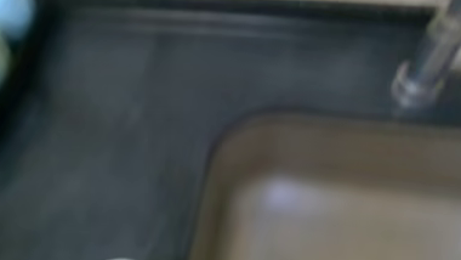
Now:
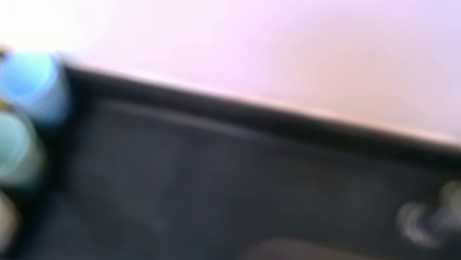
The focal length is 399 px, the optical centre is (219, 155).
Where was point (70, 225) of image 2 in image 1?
[42, 123]
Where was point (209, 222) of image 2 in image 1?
[185, 104]
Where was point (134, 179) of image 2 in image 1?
[105, 75]
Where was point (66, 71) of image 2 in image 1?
out of view
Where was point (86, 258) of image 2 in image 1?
[58, 150]
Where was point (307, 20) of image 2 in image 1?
out of view
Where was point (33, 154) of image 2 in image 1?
out of view
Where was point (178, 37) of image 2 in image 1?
out of view
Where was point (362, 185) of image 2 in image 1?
[345, 53]
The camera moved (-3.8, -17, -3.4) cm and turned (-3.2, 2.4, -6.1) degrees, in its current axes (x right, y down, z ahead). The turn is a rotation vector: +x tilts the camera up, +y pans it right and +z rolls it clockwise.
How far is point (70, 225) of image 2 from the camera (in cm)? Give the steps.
Match in image 1: (42, 123)
Lens distortion: small
Corrected for the turn = (42, 123) rotated by (3.2, -2.4, 6.1) degrees = (26, 80)
Parallax in y = 80 - 225 = -145 px
Pixels from centre = 80 - 155 = -75 px
Depth = (focal length * move down - pixels from centre * move ahead) / parallax = (399 * (-17) - (-75) * (-3.4)) / (-145) = (-6783 - 255) / (-145) = -7038 / (-145) = 48.5 cm
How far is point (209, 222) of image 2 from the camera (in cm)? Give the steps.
Match in image 1: (185, 104)
Lens distortion: small
Corrected for the turn = (185, 104) rotated by (3.2, -2.4, 6.1) degrees = (175, 77)
Parallax in y = 77 - 222 = -145 px
Pixels from centre = 77 - 155 = -78 px
Depth = (focal length * move down - pixels from centre * move ahead) / parallax = (399 * (-17) - (-78) * (-3.4)) / (-145) = (-6783 - 265.2) / (-145) = -7048.2 / (-145) = 48.6 cm
